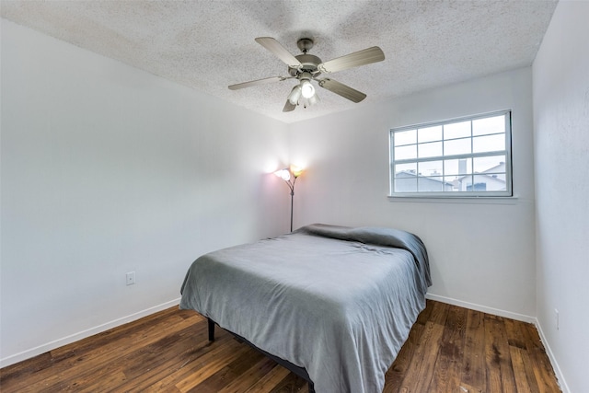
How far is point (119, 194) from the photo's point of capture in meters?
2.33

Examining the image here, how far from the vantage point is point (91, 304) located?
85.4 inches

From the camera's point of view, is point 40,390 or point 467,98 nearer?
point 40,390

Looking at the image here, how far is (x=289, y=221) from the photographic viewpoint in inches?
167

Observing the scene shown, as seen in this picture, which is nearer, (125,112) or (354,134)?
(125,112)

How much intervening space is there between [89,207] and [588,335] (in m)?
3.39

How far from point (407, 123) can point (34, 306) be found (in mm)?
3945

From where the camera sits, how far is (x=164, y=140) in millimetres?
2650

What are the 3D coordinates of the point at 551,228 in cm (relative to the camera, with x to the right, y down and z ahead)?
(186, 23, 178)

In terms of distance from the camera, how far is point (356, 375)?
1.14 metres

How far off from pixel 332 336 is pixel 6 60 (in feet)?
9.37

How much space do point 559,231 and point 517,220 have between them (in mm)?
839

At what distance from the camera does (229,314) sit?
68.1 inches

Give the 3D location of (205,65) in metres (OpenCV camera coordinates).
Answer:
(-0.85, -1.25, 2.37)

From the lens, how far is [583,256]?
1248 millimetres

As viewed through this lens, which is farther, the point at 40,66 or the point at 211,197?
the point at 211,197

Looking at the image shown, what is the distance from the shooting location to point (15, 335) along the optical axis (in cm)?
181

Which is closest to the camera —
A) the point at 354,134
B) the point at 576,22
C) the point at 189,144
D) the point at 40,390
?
the point at 576,22

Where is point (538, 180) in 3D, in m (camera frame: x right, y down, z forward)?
(2.11, -0.14, 2.13)

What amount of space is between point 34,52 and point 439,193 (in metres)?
3.91

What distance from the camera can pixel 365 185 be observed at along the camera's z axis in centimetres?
335

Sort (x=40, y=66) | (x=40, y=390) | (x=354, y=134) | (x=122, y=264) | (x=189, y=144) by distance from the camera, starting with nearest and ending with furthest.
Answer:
(x=40, y=390) < (x=40, y=66) < (x=122, y=264) < (x=189, y=144) < (x=354, y=134)

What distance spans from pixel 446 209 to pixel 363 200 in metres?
0.99
